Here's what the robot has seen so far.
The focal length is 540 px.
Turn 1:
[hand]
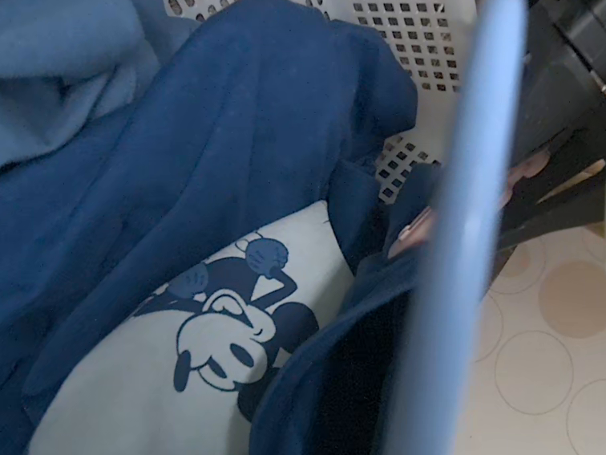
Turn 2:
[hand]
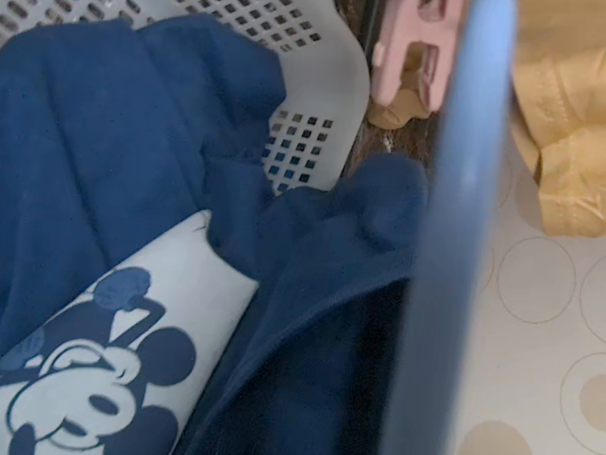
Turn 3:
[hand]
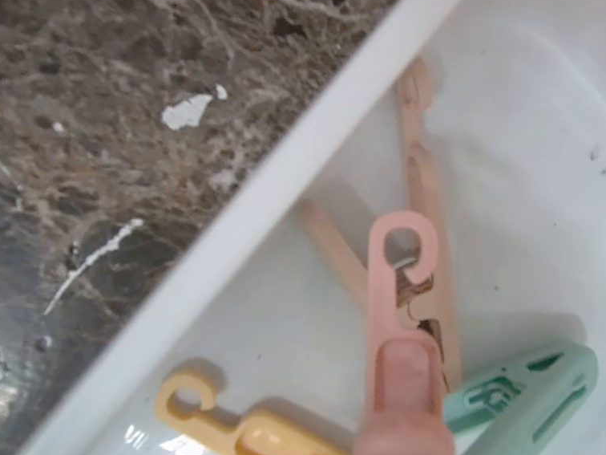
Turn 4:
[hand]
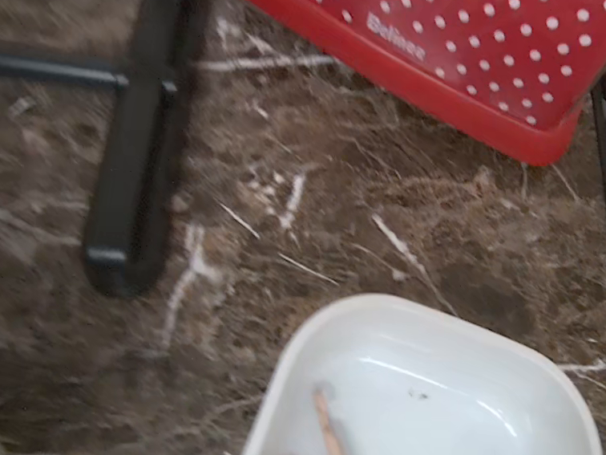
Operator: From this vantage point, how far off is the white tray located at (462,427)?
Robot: around 30.2cm
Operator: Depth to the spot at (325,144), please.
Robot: around 37.6cm
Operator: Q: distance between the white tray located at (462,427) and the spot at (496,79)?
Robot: around 20.2cm
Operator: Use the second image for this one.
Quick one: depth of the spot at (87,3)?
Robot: around 36.3cm
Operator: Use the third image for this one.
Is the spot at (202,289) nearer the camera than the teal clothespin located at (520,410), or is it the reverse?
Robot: the spot at (202,289)
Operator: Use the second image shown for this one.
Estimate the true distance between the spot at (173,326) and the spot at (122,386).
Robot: around 3.2cm
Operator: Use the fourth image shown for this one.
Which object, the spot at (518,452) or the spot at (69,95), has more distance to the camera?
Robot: the spot at (69,95)
